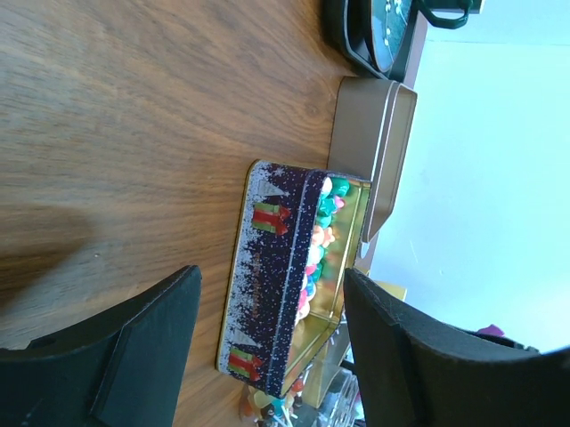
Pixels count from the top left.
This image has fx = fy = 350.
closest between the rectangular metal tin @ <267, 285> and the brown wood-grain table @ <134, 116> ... the brown wood-grain table
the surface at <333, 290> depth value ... 39 centimetres
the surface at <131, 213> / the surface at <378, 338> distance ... 12 centimetres
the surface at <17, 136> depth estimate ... 11 centimetres
